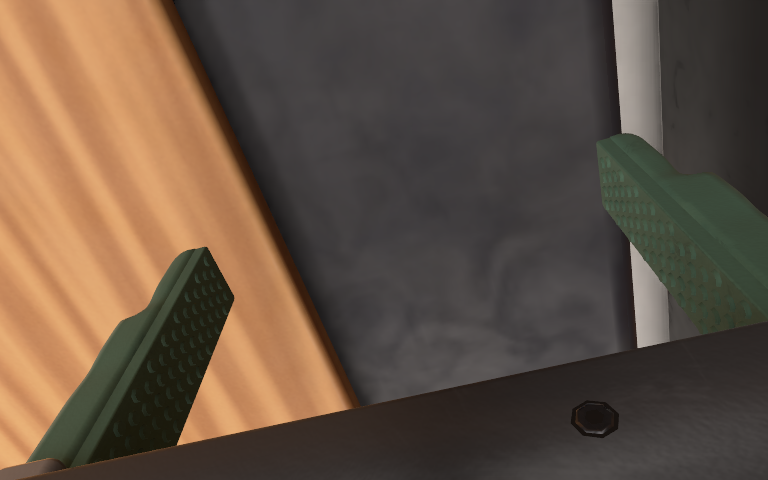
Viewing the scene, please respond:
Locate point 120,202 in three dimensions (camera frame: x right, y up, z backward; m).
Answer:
(-0.100, 0.014, -0.204)

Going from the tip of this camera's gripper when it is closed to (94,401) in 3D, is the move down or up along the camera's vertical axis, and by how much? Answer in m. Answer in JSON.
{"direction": "down", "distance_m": 0.036}

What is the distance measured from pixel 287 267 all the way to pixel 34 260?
102 millimetres

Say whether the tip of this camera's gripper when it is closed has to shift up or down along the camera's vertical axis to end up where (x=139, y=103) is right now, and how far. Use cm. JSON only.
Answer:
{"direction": "up", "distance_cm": 4.3}

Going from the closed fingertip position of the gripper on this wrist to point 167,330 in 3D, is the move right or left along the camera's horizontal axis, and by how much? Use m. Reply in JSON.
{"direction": "left", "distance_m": 0.055}

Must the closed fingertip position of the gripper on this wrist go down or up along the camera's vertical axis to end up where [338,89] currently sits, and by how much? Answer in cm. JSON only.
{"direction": "up", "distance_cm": 5.1}

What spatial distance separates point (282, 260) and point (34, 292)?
106mm

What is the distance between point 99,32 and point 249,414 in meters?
0.180

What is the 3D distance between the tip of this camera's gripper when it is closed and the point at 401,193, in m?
0.069

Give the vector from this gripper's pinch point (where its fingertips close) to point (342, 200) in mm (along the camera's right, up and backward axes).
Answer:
(-22, 12, -69)

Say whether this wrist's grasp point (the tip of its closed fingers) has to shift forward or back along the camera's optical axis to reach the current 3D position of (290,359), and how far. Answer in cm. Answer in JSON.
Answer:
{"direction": "forward", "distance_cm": 9.3}

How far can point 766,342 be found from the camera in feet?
0.190

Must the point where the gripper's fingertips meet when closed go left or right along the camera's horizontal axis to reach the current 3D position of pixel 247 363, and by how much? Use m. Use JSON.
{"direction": "left", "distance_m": 0.067}

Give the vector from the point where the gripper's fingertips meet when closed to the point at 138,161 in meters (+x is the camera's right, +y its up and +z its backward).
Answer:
(-0.094, 0.024, -0.043)

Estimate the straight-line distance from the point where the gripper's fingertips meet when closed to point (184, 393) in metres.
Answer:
0.070

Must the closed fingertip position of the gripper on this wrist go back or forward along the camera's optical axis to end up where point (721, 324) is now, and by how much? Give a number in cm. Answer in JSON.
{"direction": "back", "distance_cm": 6.0}

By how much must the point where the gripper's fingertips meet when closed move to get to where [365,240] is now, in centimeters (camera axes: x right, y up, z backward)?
(-1.3, -0.4, -7.9)

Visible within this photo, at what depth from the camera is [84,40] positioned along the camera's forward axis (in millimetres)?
174

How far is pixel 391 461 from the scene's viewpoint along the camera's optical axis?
5.9cm

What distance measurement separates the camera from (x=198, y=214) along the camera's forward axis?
20.7 centimetres
